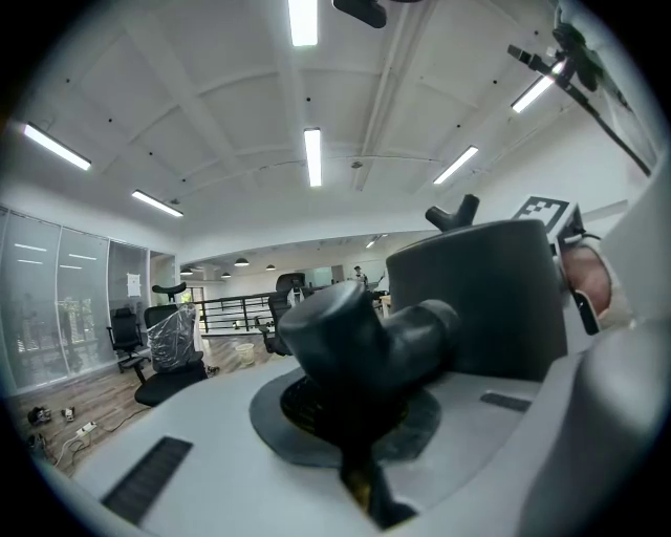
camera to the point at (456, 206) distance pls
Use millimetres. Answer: 3880mm.
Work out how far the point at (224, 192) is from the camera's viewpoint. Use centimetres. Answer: 333cm.
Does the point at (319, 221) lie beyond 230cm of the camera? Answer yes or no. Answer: Yes.
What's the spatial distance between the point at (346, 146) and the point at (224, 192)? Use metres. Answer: 3.16m.
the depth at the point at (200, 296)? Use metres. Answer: 4.71m.
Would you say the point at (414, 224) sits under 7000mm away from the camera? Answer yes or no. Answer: Yes.
